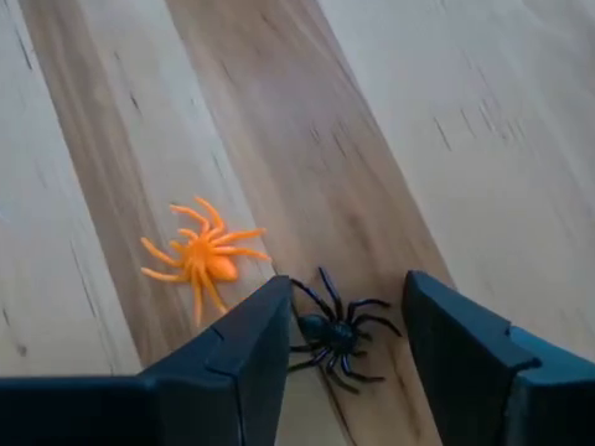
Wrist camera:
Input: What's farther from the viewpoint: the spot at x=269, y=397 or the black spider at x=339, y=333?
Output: Looks like the black spider at x=339, y=333.
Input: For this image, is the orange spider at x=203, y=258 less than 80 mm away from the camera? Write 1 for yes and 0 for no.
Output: 0
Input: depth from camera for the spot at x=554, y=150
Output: 103 mm.
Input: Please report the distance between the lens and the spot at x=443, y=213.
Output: I'd say 104 mm.
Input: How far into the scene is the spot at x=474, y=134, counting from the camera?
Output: Its depth is about 106 mm.
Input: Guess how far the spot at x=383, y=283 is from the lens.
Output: The spot at x=383, y=283 sits about 104 mm away.
